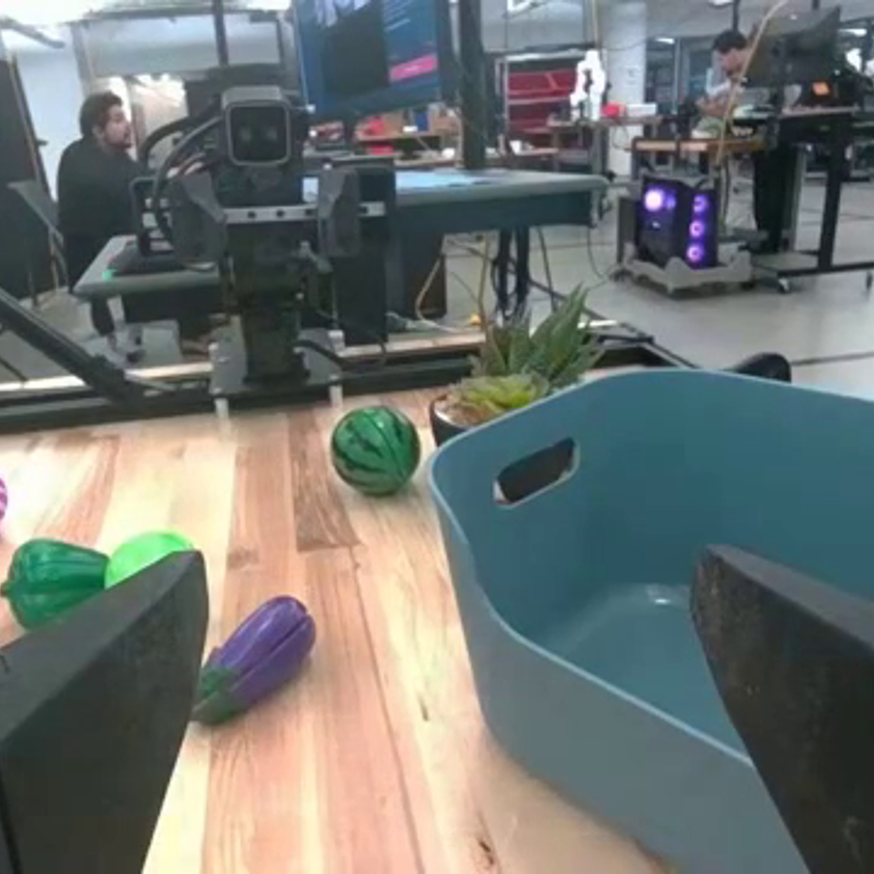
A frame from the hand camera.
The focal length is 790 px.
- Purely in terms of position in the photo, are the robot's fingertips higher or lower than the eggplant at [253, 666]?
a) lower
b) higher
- b
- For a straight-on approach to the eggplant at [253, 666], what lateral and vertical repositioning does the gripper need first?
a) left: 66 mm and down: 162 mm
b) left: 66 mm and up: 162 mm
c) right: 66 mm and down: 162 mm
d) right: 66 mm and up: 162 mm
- a
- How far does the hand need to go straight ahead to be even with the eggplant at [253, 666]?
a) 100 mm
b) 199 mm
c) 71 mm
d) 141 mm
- b
